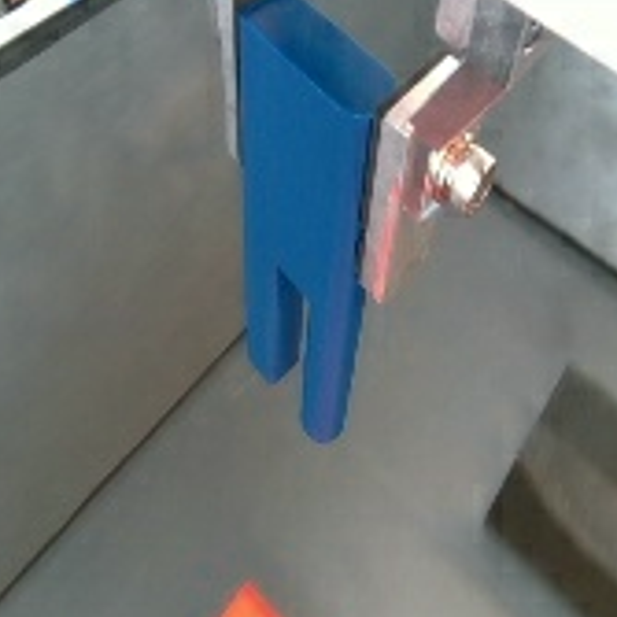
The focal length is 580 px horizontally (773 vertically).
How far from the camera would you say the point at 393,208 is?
11.8cm

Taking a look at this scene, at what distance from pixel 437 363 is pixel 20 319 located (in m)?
0.309

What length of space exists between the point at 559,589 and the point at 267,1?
35.9 cm

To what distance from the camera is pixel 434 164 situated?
0.110m

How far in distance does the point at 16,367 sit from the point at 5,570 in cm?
10.0

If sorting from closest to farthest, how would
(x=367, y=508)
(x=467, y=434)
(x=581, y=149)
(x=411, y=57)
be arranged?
(x=367, y=508) → (x=467, y=434) → (x=581, y=149) → (x=411, y=57)

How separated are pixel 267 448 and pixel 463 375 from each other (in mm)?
162

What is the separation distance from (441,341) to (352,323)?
33.8cm

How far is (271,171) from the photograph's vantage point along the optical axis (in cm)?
14.6

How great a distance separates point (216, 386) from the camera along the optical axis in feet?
1.478

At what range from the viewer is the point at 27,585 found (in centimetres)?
37.3

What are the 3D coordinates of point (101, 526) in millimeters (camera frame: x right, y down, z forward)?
(-144, 114, 394)

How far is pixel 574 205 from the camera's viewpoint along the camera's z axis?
1.720ft

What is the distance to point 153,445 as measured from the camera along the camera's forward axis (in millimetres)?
425

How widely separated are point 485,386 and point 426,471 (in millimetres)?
77

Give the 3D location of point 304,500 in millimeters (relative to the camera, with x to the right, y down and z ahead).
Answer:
(-3, 102, 410)

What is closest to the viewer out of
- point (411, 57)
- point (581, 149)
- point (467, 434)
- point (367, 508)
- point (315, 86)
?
point (315, 86)

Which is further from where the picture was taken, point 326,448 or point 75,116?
point 326,448

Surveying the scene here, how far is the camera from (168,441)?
42.7 centimetres

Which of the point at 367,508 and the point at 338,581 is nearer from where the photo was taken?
the point at 338,581

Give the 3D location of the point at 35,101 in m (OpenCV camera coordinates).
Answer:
(-0.181, -0.103, 0.374)

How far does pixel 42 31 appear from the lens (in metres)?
0.382

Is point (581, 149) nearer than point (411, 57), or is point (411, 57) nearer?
point (581, 149)
